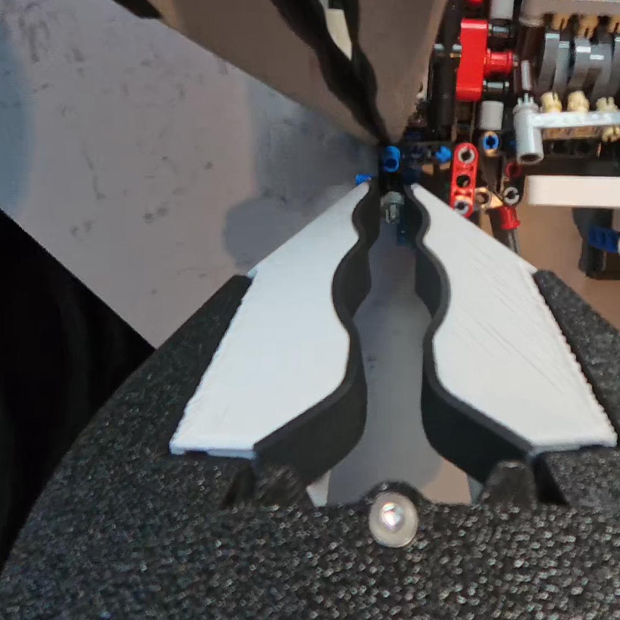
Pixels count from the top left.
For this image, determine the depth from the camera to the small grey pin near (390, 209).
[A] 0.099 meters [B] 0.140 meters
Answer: B
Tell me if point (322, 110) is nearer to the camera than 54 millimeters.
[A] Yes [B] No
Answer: B
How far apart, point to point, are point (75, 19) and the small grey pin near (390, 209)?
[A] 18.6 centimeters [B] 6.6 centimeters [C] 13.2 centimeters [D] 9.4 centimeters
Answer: C
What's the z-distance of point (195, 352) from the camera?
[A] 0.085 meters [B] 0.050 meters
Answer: A
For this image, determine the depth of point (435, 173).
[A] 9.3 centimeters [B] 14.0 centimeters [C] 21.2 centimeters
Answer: B
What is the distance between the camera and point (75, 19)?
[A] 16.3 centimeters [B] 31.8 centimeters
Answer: A
